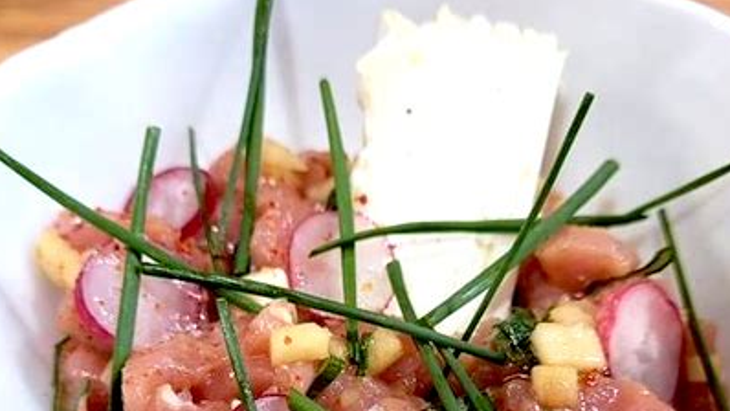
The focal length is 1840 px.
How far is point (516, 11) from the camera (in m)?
0.340
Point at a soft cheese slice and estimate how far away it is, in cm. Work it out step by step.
Pixel: (452, 140)
Edges: (444, 327), (466, 19)
Apparent span = √((466 - 444)² + (327 - 19)²) = 309 px
Actual span ≈ 5.5 cm
Distance from the camera = focal length · actual span / apparent span = 1840 · 5.5 / 309 = 32.8 cm
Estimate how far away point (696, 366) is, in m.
0.307
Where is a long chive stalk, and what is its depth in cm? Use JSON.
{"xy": [575, 219], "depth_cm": 30.8}
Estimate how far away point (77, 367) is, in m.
0.307
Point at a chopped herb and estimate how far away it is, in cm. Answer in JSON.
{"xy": [129, 299], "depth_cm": 29.2}
